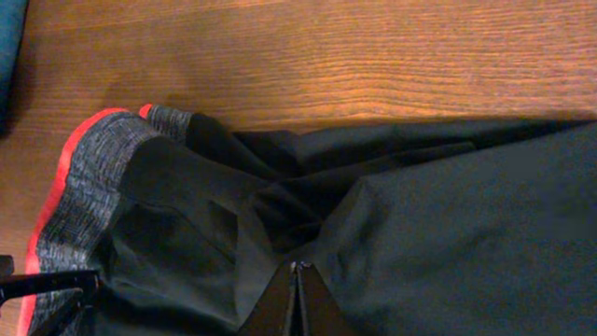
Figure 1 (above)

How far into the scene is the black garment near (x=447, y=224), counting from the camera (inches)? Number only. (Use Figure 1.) 7.0
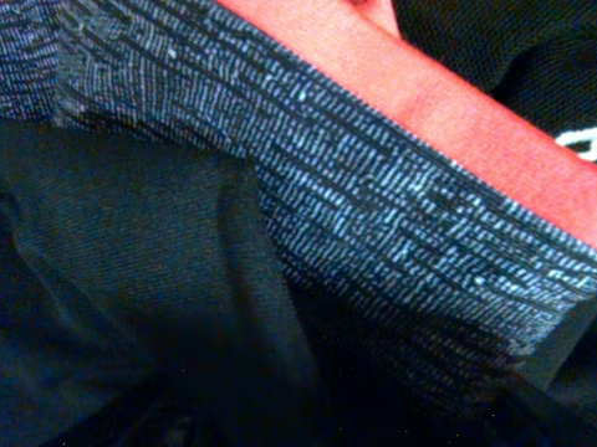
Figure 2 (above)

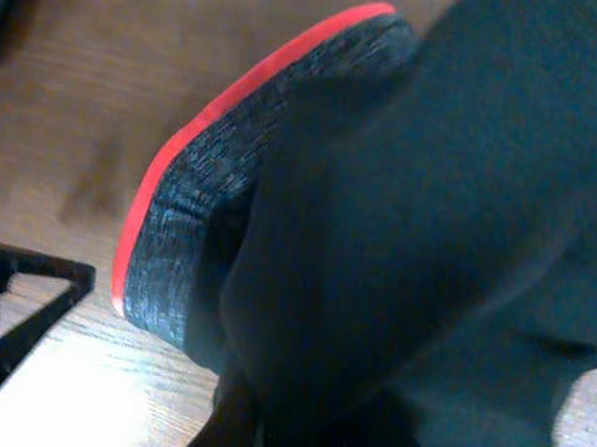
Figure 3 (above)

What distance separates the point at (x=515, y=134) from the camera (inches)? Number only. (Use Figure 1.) 7.2
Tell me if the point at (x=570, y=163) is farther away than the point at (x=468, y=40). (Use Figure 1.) No.
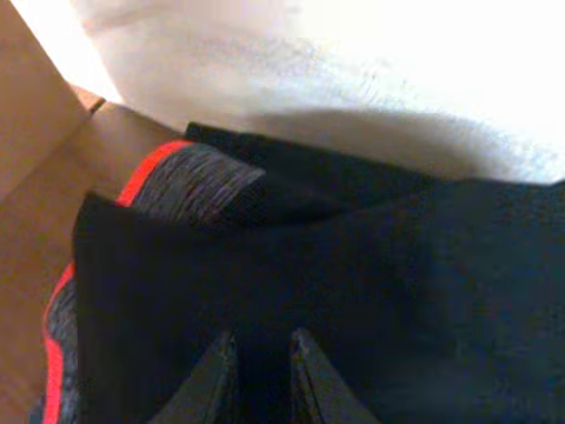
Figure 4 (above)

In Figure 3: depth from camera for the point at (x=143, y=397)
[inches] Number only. 9.9
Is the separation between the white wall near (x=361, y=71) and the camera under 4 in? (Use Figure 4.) No.
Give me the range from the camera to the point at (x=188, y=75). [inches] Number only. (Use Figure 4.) 11.4
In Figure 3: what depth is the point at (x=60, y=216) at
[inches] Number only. 11.0
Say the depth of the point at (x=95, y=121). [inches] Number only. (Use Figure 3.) 11.1
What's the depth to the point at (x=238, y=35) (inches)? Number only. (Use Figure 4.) 9.0
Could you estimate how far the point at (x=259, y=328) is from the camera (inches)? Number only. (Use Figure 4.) 5.9
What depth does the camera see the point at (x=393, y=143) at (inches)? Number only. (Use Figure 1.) 7.8
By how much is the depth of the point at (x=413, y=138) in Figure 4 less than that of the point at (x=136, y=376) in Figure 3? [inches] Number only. 1.4
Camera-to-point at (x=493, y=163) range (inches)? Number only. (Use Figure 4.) 8.0
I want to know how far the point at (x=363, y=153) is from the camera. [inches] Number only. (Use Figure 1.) 8.0
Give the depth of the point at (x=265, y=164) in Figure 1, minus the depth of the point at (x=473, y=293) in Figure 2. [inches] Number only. 6.1
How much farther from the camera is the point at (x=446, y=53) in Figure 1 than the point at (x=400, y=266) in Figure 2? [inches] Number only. 5.3
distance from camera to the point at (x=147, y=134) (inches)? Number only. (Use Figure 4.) 14.9
